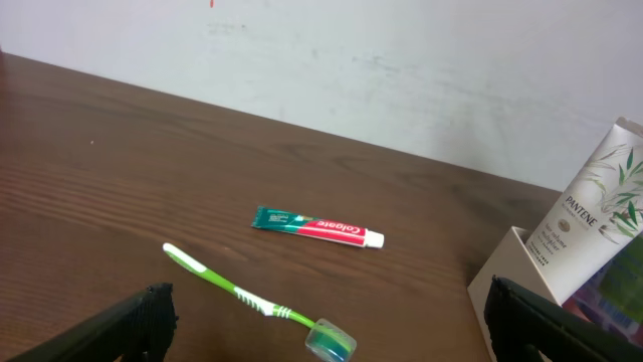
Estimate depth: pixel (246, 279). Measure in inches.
Depth: 11.8 inches.

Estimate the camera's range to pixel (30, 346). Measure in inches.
Roughly 8.4 inches from the viewpoint.

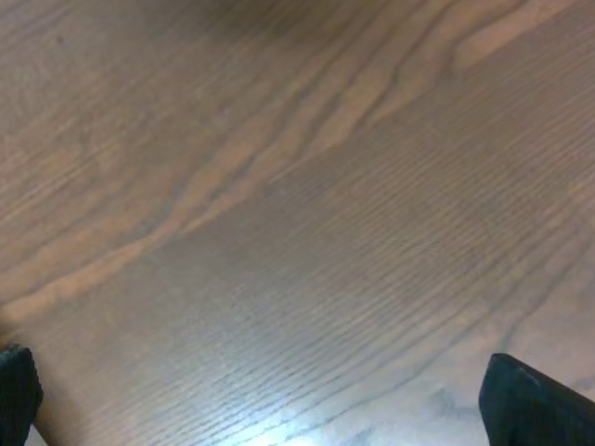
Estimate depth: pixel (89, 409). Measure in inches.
Depth: 13.0 inches.

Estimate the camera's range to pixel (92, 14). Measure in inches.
Roughly 13.0 inches from the viewpoint.

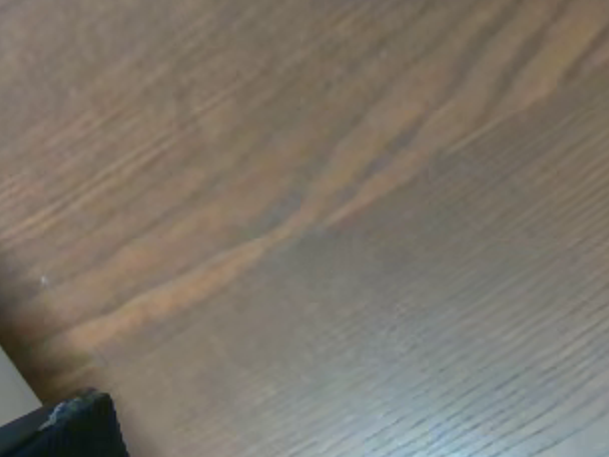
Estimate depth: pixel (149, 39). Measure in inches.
Depth: 14.3 inches.

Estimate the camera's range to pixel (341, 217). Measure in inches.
Roughly 13.1 inches from the viewpoint.

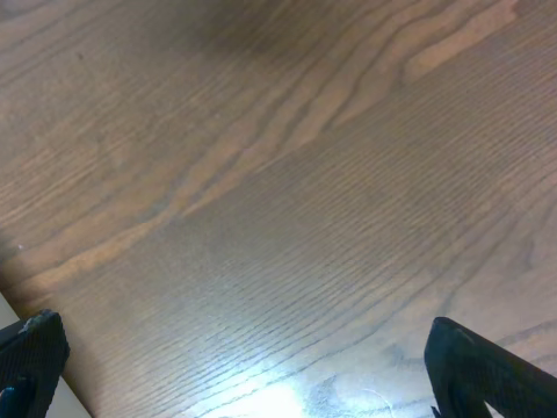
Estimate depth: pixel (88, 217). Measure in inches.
Depth: 12.8 inches.

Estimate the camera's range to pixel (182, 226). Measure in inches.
Roughly 12.8 inches from the viewpoint.

